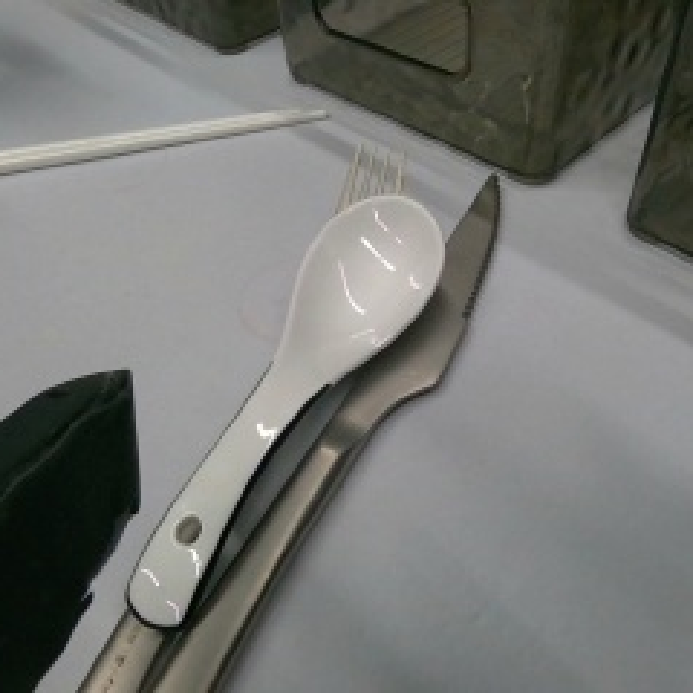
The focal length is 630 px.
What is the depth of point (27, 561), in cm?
6.0
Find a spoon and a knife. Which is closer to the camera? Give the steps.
Spoon: pixel (371, 267), depth ≈ 18.7 cm
Knife: pixel (151, 659), depth ≈ 13.3 cm
Depths: 13.3 < 18.7
Closer to the camera: knife
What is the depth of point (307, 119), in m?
0.277
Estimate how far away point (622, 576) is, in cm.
13.7
